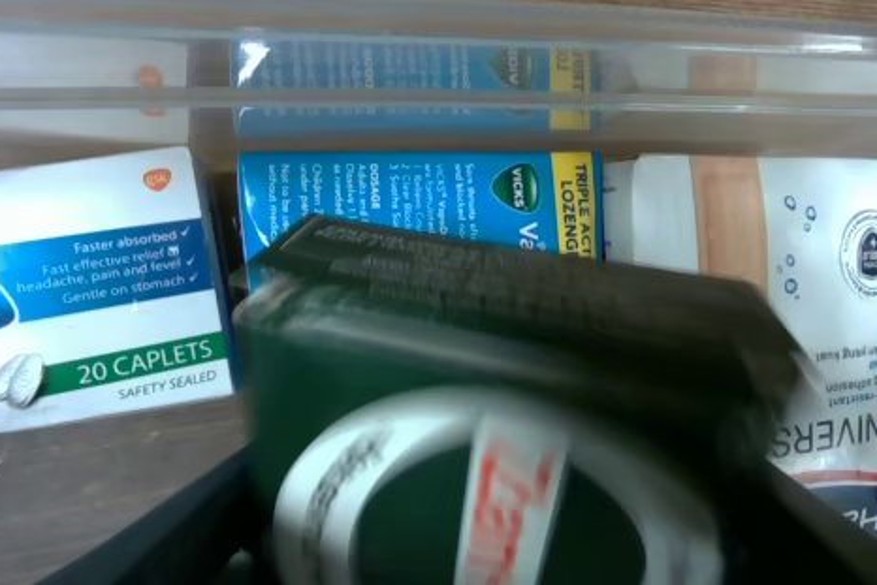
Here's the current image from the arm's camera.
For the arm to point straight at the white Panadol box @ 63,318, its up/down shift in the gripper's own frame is 1.2cm up.
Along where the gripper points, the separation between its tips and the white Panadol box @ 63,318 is 2.2cm.
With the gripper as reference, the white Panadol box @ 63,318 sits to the left.
